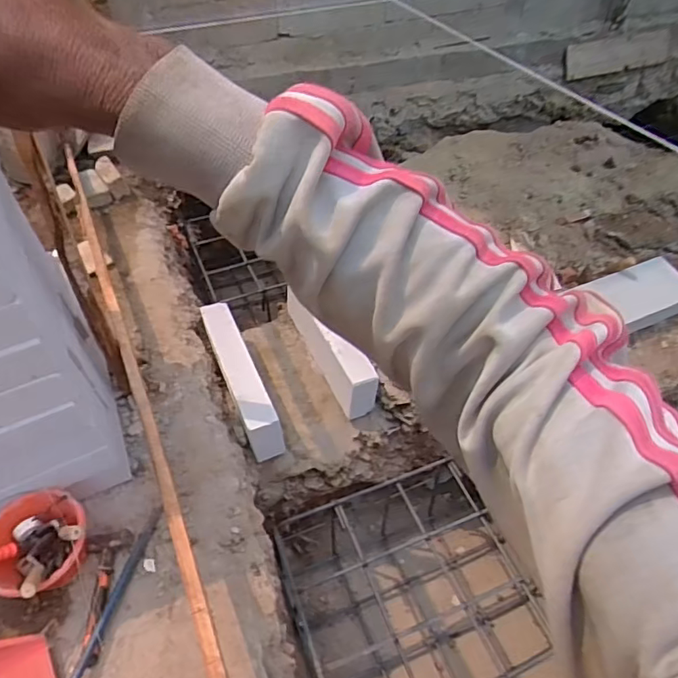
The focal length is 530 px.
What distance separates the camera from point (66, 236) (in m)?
1.34

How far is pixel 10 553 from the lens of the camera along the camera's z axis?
1.35m

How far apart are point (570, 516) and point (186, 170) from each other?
0.761 feet

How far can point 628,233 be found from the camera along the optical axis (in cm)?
223.0

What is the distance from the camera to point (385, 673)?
79.36 inches

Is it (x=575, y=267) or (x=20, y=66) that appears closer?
(x=20, y=66)

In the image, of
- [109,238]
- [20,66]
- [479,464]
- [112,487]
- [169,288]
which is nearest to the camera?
[20,66]

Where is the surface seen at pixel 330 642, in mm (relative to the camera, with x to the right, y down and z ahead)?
(-35, 1190, 2067)

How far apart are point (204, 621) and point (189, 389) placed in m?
0.85

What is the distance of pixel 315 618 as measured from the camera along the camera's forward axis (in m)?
2.12

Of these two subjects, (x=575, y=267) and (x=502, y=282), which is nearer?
(x=502, y=282)

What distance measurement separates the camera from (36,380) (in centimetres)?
119.0

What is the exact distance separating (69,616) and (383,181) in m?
1.51

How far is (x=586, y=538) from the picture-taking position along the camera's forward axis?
0.21m

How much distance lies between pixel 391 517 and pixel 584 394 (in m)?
2.08

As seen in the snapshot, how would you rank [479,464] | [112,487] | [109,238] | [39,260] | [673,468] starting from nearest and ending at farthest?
[673,468] < [479,464] < [39,260] < [112,487] < [109,238]

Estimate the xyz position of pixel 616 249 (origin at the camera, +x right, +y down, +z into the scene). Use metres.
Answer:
(1.193, -0.386, 2.264)

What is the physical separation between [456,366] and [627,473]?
3.88 inches

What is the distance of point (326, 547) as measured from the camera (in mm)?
2198

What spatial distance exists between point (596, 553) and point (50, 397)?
1285 millimetres

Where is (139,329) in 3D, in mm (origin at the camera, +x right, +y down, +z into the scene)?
(-765, -37, 2021)

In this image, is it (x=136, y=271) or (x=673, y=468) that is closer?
(x=673, y=468)

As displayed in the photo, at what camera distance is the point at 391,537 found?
220.7 cm
